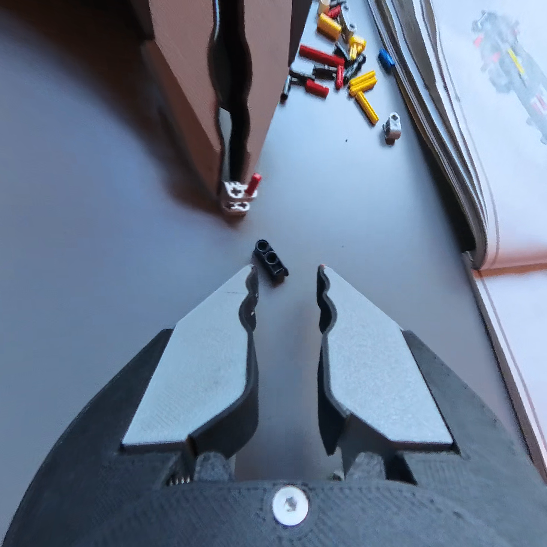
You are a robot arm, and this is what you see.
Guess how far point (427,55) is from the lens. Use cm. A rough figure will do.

Its depth is about 20 cm.

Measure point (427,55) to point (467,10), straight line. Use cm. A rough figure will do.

About 7 cm apart.

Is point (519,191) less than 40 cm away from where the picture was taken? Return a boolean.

True

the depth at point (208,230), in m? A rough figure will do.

The camera is 0.16 m from point (208,230).

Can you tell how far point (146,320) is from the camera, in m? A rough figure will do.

The depth is 0.14 m.

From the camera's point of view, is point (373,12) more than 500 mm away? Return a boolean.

False

